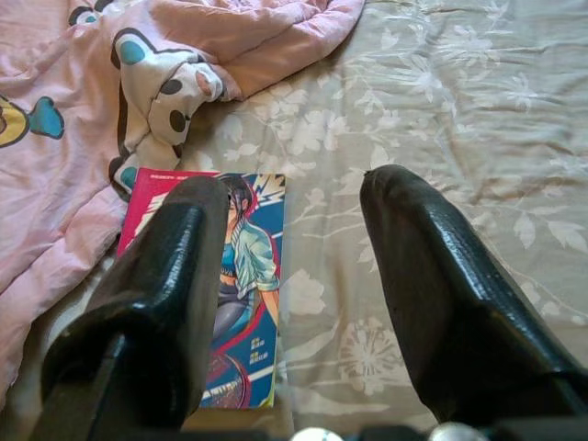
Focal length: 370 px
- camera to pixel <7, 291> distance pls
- roughly 0.286 m
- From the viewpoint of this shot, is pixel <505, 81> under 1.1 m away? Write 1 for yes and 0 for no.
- 1
